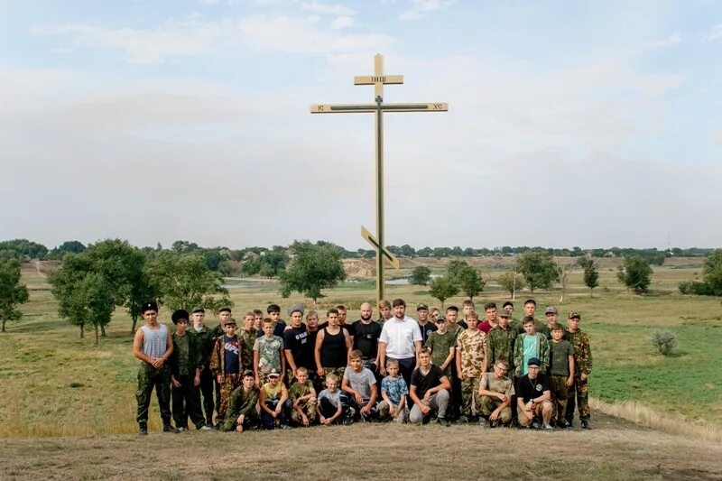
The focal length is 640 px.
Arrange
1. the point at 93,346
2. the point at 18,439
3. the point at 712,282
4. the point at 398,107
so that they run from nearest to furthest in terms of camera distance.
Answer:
the point at 18,439 → the point at 398,107 → the point at 93,346 → the point at 712,282

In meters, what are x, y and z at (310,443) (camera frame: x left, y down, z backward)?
(0.68, 2.72, -8.59)

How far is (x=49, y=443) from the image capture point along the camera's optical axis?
337 inches

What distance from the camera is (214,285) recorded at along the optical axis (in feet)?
130

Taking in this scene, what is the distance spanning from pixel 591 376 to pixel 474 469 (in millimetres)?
21519

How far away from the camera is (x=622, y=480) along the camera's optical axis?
7.04 metres

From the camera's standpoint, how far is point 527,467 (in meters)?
7.45

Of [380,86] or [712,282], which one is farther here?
[712,282]

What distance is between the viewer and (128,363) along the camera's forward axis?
3256 cm

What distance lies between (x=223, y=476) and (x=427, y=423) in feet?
13.1

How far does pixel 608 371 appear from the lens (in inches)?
1120

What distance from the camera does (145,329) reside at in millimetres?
9320

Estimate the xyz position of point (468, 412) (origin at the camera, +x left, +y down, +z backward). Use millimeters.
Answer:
(-1740, 2782, -10352)

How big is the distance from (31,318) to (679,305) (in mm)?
58669

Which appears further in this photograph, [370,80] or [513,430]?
[370,80]

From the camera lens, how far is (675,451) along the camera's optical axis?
8.83 metres

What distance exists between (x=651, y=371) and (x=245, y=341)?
24.2 m

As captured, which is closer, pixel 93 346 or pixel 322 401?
pixel 322 401

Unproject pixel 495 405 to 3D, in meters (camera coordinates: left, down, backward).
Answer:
(-2.08, 2.57, -9.97)

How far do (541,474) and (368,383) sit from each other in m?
3.53

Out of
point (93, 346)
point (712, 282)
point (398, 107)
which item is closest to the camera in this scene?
point (398, 107)

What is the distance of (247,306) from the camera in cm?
5841

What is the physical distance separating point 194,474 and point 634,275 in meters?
77.5
